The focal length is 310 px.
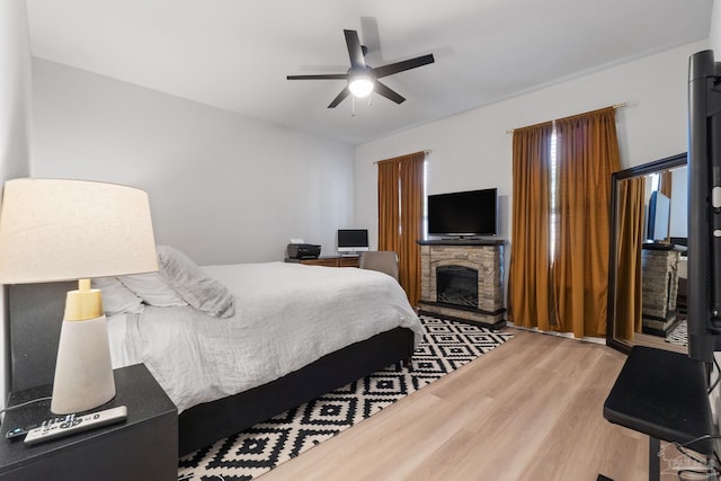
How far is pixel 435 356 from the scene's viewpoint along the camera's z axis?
2.88 metres

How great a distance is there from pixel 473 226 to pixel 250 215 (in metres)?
3.02

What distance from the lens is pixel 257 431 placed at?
70.9 inches

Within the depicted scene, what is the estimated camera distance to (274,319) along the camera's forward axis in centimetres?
179

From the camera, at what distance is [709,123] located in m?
0.75

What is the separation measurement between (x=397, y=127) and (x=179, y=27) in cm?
311

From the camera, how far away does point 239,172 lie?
13.9 feet

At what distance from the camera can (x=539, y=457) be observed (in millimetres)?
1599

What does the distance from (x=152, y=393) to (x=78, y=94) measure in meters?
3.57

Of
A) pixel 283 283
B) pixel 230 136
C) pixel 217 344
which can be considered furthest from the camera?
pixel 230 136

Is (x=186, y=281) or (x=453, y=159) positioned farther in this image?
(x=453, y=159)

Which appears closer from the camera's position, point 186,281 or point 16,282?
point 16,282

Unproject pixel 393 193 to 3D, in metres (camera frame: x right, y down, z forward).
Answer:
(0.54, -0.77, 5.07)

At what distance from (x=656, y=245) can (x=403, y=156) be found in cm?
322

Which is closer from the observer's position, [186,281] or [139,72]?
[186,281]

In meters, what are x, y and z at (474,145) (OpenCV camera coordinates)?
(1.54, -1.27, 4.19)

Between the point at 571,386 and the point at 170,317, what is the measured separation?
272 cm

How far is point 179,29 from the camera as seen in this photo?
8.37 ft

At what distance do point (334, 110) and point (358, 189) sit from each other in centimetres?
176

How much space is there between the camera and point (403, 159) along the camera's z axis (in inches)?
194

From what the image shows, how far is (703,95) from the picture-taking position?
2.43 feet

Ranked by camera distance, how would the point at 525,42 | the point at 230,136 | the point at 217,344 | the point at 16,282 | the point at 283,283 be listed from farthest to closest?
1. the point at 230,136
2. the point at 525,42
3. the point at 283,283
4. the point at 217,344
5. the point at 16,282

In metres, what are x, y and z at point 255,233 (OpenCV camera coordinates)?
(-1.49, -0.10, 4.40)
